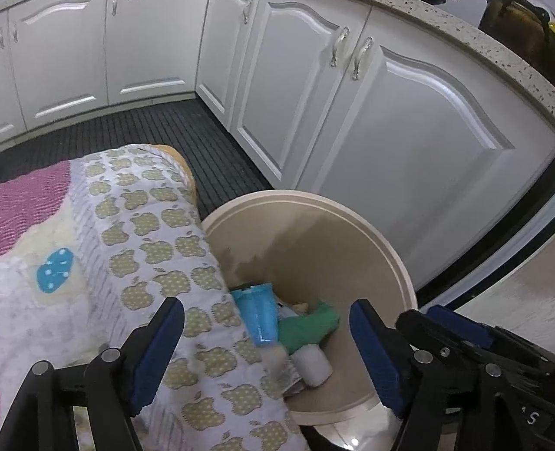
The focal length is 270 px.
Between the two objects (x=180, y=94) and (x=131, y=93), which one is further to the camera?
(x=180, y=94)

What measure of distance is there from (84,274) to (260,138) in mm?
835

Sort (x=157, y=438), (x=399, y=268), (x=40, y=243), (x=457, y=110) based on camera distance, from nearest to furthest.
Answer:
1. (x=157, y=438)
2. (x=40, y=243)
3. (x=399, y=268)
4. (x=457, y=110)

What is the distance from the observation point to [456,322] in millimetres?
159

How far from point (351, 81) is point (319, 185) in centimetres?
30.2

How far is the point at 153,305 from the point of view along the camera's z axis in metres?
0.138

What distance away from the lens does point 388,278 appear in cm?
31.8

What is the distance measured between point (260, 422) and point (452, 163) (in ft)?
1.584

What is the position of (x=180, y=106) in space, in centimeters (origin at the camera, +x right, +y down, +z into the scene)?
(-49.8, -62.6, 122.6)

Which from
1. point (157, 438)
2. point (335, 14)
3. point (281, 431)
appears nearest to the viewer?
point (157, 438)

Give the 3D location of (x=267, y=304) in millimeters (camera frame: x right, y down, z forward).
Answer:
(-15, 126, 414)

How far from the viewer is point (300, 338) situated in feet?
1.273

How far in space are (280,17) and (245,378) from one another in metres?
0.844

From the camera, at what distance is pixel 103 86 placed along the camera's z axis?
0.939m

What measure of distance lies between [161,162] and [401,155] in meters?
0.454

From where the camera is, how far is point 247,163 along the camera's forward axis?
1.036 m

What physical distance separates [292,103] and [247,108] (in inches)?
10.63

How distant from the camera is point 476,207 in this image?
379mm

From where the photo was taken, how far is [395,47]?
0.398 metres

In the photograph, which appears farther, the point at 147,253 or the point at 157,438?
the point at 147,253

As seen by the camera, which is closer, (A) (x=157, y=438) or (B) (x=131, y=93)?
(A) (x=157, y=438)

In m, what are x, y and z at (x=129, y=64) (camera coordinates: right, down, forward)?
(-0.675, -0.761, 0.939)

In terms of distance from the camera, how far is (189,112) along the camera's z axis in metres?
1.201
